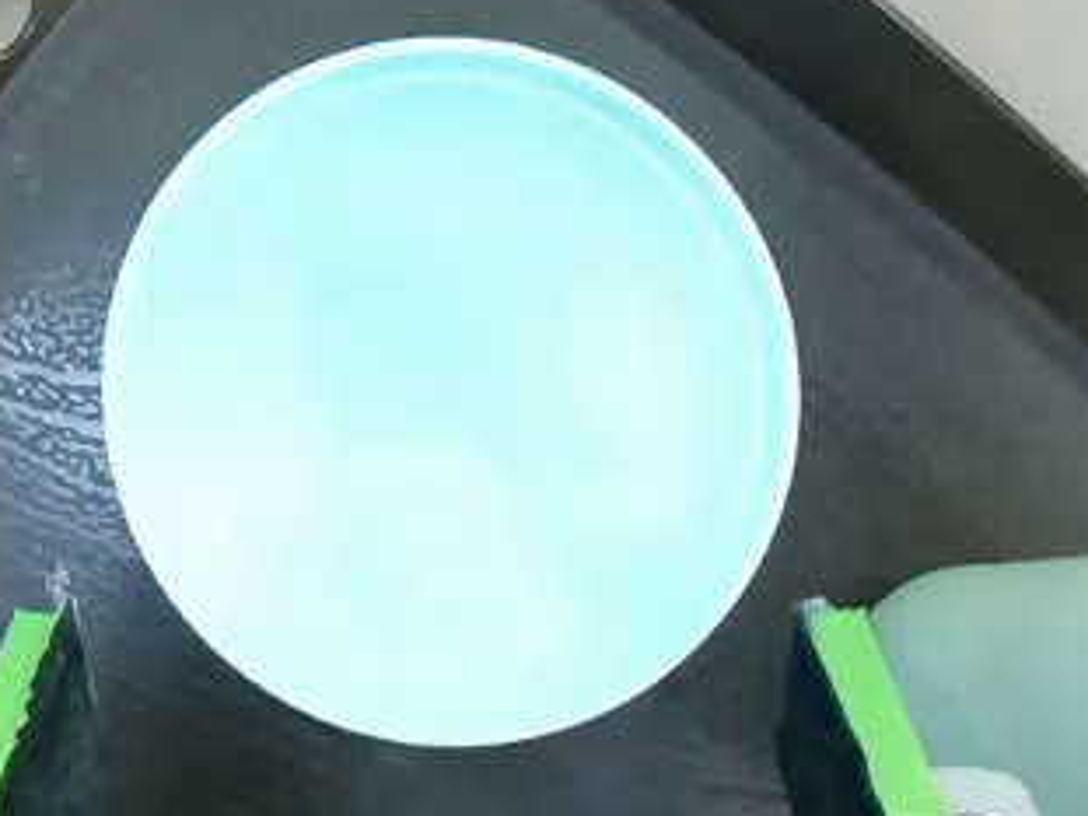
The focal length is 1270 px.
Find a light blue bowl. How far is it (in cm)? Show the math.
Position in the image: (456, 400)
Edge pixels: (449, 40), (449, 744)
Span in pixels = 744 − 40 = 704 px
Actual span ≈ 11.1 cm
Distance = focal length × actual span / span in pixels = 1270 × 11.1 / 704 = 20.0 cm
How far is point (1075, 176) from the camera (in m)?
0.25
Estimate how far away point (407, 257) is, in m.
0.20
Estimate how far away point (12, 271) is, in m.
0.24
